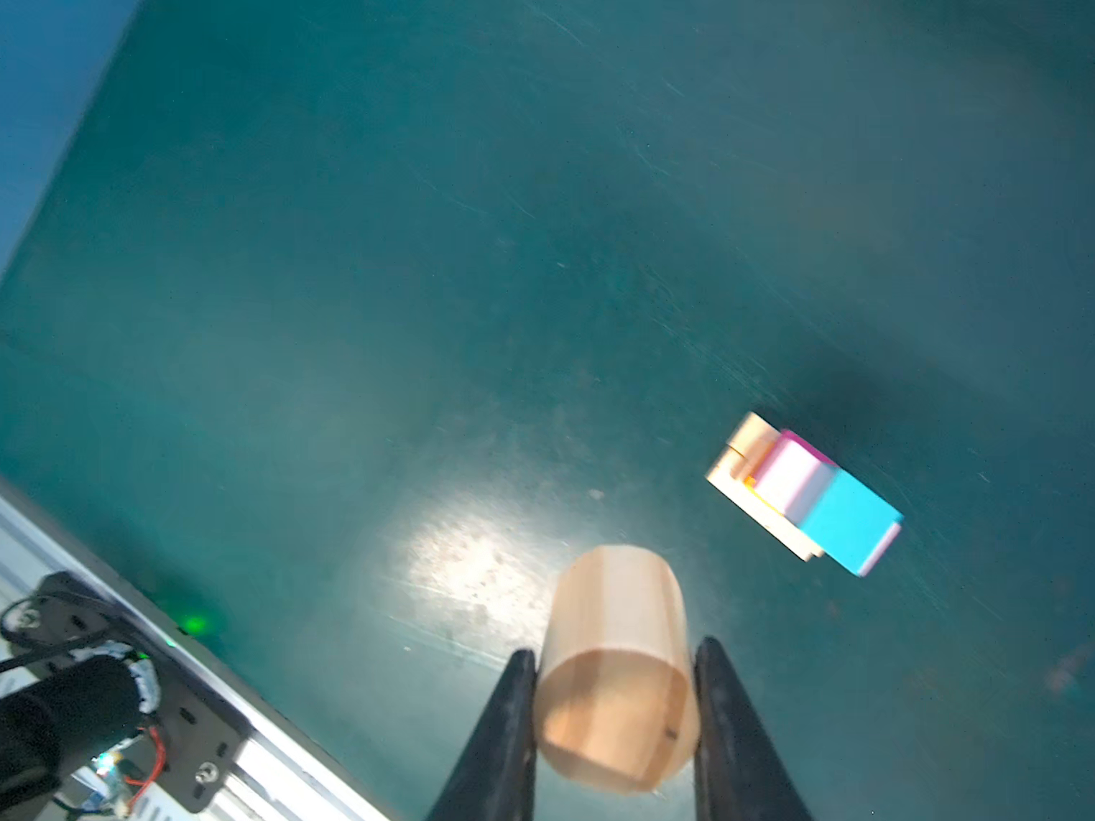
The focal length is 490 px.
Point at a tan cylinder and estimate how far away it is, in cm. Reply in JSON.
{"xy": [614, 689], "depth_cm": 8.0}
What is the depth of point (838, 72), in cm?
31.5
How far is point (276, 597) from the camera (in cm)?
35.9
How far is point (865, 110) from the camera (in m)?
0.313
